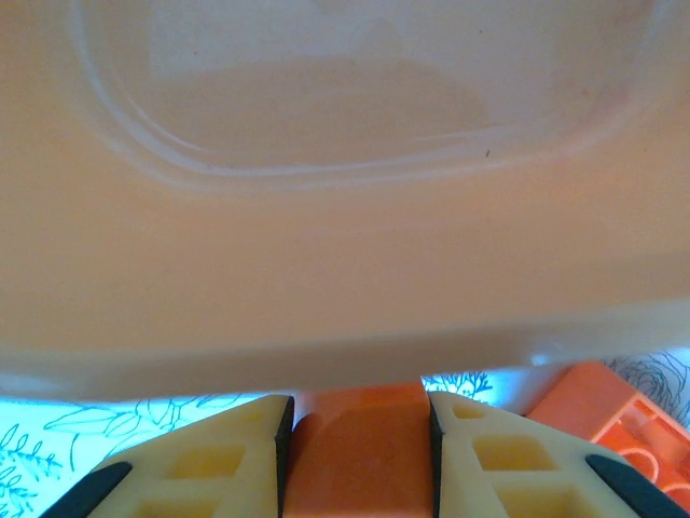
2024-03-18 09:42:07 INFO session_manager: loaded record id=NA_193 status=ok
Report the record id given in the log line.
The record id is NA_193.
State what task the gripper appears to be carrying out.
The gripper seems to be picking up or moving an orange block beside a tan container-like object.
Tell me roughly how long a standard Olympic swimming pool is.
A standard Olympic swimming pool is 50 metres long.
Depth reading at the orange lego at (x=359, y=459) (centimetres)? Just the number.
7.2
Give the depth of pixel (x=304, y=182) relative to the camera. [centimetres] Just the number.
9.5
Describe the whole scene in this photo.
A gripper with two pale yellow fingers and black pads holds an orange block at the bottom of the view. A large, smooth, tan or peach-coloured container-like object fills most of the upper part. Behind them is a pale surface printed with leafy line drawings, with another orange toy brick lying at the right.
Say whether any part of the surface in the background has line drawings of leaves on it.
Yes, it does.
